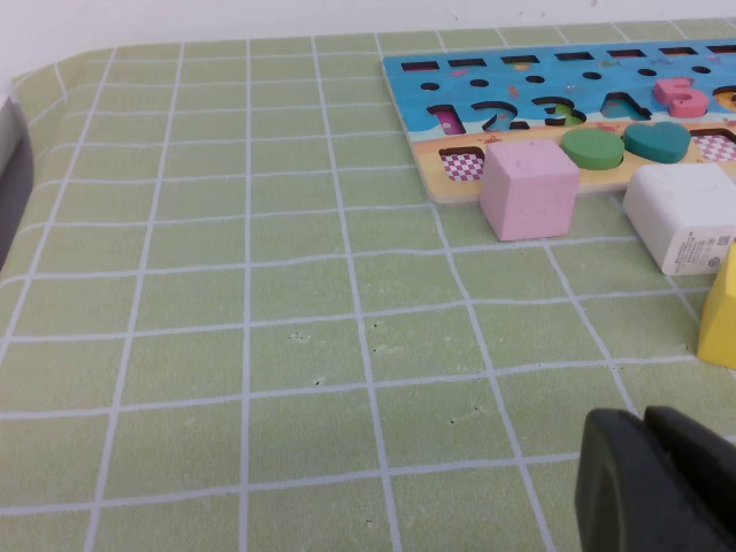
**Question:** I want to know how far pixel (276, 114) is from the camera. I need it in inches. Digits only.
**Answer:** 18.0

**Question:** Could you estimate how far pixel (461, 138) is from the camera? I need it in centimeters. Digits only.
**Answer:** 41.4

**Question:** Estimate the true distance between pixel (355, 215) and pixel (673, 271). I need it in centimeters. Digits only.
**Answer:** 15.7

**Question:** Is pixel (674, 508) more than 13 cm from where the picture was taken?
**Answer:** No

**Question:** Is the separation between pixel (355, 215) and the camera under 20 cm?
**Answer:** No

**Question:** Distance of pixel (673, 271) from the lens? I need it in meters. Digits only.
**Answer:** 0.327

